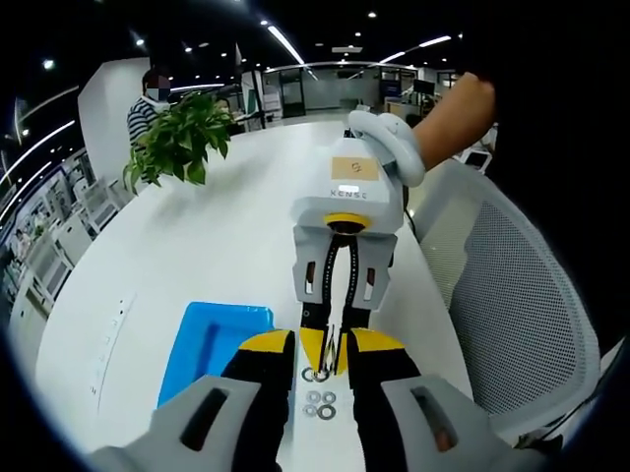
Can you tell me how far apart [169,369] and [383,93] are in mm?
6598

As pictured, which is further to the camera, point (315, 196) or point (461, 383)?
point (461, 383)

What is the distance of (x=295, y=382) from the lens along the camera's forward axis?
198 millimetres

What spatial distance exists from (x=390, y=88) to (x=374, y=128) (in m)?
6.451

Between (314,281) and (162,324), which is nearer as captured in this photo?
(314,281)

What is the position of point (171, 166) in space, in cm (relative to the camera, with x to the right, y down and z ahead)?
(-40.4, -19.4, 44.1)

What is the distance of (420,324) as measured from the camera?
23.8 cm

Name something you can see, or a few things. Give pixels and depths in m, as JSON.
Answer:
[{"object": "blue container", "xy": [212, 344], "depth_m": 0.231}]

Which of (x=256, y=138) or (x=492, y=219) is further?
(x=256, y=138)

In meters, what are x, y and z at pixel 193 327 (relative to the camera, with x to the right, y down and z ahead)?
(-0.165, 0.118, 0.217)

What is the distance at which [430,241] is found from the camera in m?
0.356

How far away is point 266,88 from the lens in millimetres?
4808

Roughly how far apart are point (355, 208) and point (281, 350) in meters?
0.080

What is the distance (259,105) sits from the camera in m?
1.623

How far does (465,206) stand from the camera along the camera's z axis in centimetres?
28.9

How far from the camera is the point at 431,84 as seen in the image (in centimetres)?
348.0

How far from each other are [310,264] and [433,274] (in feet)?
0.890

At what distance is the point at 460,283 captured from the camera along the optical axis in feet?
0.888
